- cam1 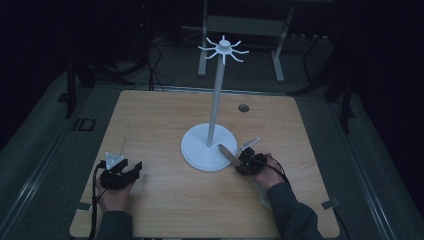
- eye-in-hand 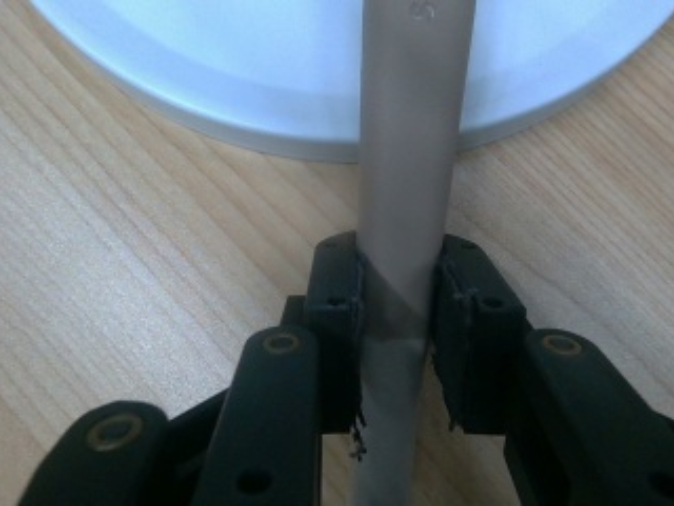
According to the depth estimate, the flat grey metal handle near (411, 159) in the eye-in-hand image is 7.3 centimeters from the camera.
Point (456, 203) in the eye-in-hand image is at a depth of 11.6 centimeters.
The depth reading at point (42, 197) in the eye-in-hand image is 11.6 centimeters.
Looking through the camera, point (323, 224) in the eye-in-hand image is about 11.5 centimeters away.
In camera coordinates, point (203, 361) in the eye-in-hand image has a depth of 11.0 centimeters.
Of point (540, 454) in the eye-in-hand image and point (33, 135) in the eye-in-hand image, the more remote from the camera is point (33, 135) in the eye-in-hand image.
